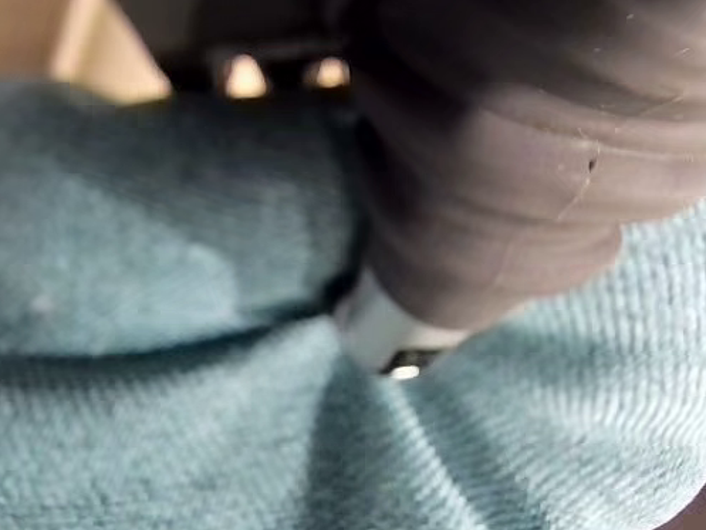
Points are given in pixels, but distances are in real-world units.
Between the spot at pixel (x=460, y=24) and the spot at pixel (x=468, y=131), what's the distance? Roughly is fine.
About 15 millimetres, straight-line.
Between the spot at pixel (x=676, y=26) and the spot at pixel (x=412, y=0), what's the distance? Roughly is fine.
About 35 millimetres, straight-line.
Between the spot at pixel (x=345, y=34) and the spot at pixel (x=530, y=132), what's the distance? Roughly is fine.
About 37 millimetres, straight-line.
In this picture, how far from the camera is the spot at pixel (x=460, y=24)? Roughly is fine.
64 millimetres or so.
